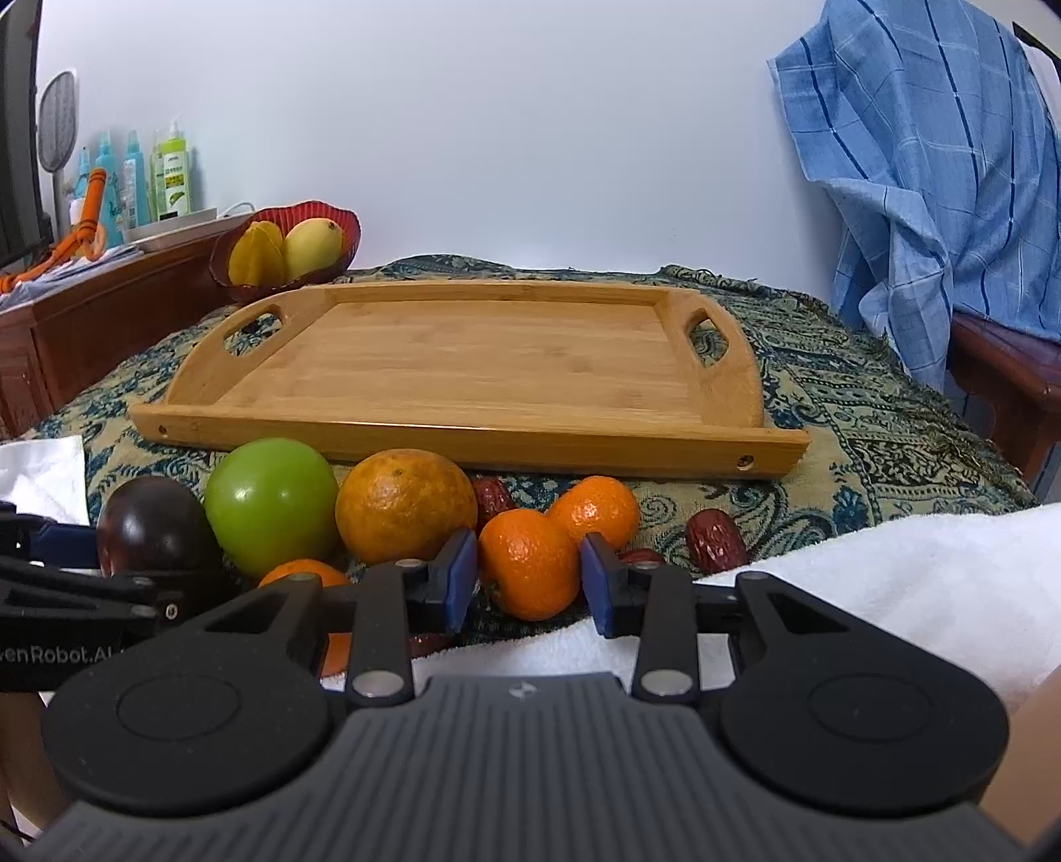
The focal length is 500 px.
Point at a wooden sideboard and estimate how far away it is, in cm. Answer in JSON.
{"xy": [119, 300], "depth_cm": 43.8}
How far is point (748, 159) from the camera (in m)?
0.64
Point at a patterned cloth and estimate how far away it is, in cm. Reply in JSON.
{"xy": [889, 450], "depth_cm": 24.0}
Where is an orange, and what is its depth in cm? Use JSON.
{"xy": [528, 561], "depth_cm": 13.5}
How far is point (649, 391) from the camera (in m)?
0.28
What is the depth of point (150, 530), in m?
0.14
